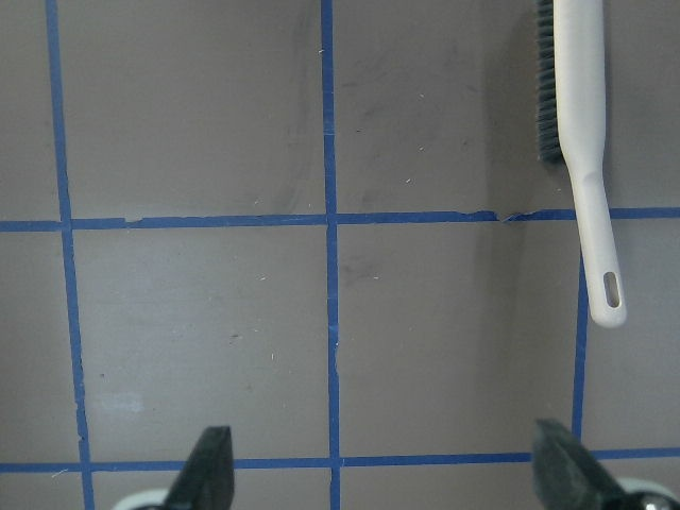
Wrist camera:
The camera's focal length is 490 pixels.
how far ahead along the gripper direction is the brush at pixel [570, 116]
0.244 metres
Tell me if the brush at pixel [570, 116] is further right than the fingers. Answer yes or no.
yes
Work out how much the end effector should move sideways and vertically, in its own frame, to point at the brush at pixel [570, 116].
right 0.165 metres, up 0.144 metres
